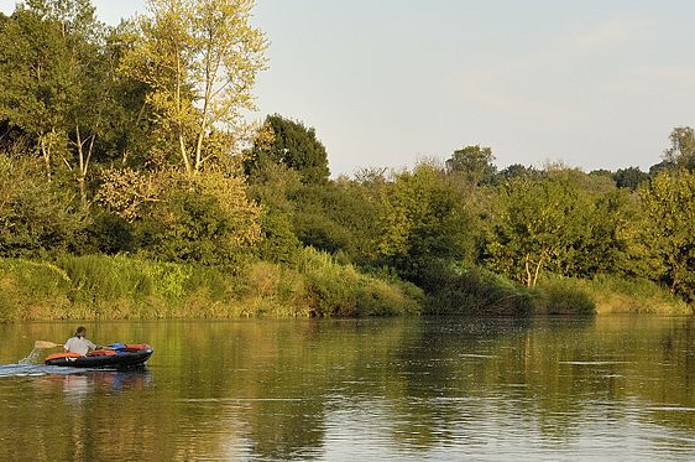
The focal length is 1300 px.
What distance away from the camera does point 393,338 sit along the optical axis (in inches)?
1896

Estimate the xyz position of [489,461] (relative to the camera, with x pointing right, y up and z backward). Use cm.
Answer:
(196, -319, -1810)

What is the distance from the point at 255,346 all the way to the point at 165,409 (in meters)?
18.1

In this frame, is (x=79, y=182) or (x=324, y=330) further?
(x=79, y=182)

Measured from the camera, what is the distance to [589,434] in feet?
69.4

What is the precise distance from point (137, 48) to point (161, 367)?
124 feet

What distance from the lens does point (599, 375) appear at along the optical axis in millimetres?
32628

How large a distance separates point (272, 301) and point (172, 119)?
10564 millimetres

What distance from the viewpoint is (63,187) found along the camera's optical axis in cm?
7432

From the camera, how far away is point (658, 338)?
51.1 metres

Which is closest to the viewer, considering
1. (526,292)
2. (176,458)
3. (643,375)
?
(176,458)

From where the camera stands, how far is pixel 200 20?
66.7 metres

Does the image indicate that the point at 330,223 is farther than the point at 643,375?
Yes

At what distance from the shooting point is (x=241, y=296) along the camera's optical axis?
63.7 meters

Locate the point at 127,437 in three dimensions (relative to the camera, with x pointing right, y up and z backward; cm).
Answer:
(-339, -319, -2003)

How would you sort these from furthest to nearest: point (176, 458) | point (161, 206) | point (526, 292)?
1. point (526, 292)
2. point (161, 206)
3. point (176, 458)

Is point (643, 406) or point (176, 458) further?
point (643, 406)

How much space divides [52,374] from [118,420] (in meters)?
9.47

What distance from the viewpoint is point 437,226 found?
75.7 m

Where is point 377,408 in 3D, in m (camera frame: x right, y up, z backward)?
(0.58, -3.36, -24.76)

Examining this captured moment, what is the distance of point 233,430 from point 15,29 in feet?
198

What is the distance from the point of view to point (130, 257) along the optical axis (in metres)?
62.9

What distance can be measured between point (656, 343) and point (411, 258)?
28934 millimetres
